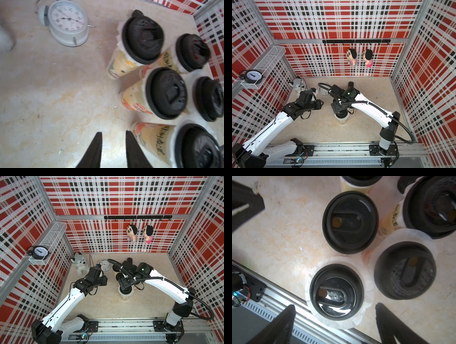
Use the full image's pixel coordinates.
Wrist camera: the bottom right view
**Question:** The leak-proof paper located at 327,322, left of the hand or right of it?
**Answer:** Left

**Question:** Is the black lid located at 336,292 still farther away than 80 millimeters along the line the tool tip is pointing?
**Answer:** Nope

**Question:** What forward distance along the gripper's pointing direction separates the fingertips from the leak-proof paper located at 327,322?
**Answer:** About 3.8 centimeters

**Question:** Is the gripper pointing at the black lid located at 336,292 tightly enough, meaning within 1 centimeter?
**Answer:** Nope

